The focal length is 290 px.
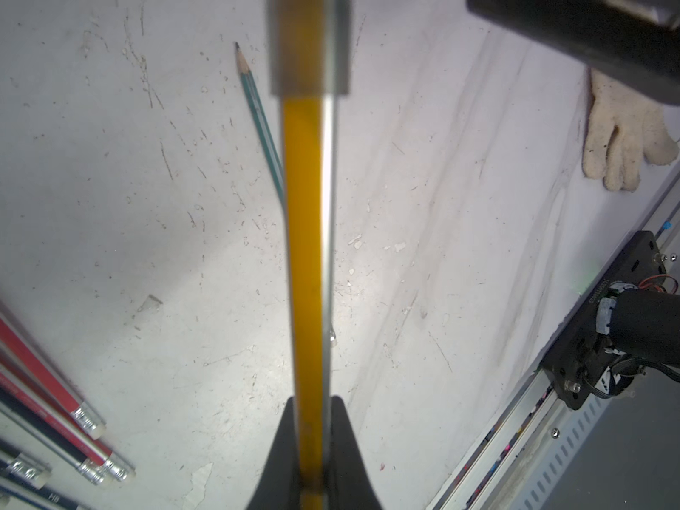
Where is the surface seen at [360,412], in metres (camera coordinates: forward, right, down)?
(0.220, 0.015, 0.112)

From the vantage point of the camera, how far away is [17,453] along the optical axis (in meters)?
0.137

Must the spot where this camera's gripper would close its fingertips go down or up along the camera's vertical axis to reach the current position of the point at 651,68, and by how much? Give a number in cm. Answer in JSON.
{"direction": "up", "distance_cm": 9.3}

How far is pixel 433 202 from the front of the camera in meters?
0.234

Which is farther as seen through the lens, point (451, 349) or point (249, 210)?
point (451, 349)

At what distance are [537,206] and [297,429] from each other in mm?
304

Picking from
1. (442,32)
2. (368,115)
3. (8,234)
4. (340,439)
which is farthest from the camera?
(442,32)

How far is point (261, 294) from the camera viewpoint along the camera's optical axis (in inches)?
7.20

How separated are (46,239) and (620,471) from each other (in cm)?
59.4

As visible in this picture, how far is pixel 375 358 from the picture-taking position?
0.222 meters

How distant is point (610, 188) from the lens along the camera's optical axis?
0.319 m

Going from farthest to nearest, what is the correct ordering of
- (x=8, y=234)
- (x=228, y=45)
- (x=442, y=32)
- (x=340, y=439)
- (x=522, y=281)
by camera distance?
1. (x=522, y=281)
2. (x=442, y=32)
3. (x=228, y=45)
4. (x=8, y=234)
5. (x=340, y=439)

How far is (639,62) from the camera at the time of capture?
0.076 metres

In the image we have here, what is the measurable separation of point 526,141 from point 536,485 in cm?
32.1

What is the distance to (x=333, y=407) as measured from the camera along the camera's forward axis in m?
0.088

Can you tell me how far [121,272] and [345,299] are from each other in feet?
0.456

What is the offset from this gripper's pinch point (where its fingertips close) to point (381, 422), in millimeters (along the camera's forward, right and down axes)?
(133, 39, 73)

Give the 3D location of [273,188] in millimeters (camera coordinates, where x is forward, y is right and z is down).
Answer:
(181, -43, -40)

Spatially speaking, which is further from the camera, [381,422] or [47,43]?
[381,422]

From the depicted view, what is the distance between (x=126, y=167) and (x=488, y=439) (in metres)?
0.357

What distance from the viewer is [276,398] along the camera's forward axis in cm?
19.2

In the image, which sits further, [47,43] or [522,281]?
[522,281]

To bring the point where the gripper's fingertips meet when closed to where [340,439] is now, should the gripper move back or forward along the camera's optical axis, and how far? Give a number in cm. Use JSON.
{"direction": "back", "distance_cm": 2.1}

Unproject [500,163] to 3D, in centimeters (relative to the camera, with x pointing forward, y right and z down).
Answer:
(26.0, 13.9, -7.5)

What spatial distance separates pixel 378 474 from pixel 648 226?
0.406 metres

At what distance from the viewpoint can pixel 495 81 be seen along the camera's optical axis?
25.1 centimetres

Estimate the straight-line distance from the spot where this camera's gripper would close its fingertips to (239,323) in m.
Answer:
0.101
